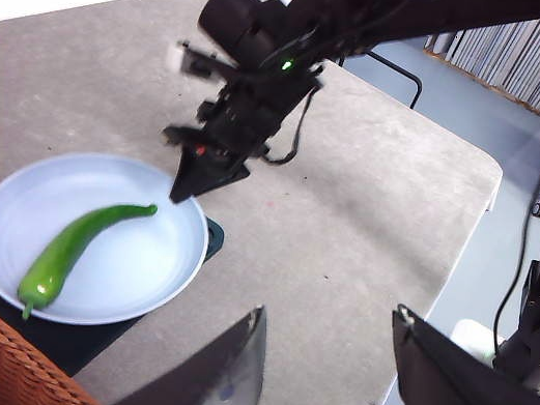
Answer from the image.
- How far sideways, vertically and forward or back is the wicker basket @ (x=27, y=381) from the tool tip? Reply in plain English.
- 22.5 cm to the left, 15.9 cm down and 17.2 cm forward, relative to the hand.
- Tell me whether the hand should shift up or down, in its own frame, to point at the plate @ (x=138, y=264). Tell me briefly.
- You'd move down.
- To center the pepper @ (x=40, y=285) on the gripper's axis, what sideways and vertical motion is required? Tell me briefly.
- Move 25.5 cm to the left and 12.3 cm down.
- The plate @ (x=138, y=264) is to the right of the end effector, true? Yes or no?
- No.
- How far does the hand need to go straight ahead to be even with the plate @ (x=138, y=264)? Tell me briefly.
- The plate @ (x=138, y=264): 34.1 cm.
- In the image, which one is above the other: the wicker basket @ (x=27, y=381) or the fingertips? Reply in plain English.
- The fingertips appear above the wicker basket @ (x=27, y=381) in the image.
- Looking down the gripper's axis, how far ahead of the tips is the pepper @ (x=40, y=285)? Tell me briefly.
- Roughly 25.7 cm ahead of the tips.
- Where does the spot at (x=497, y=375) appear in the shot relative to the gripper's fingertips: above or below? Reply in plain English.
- In the shot, the spot at (x=497, y=375) is below the gripper's fingertips.
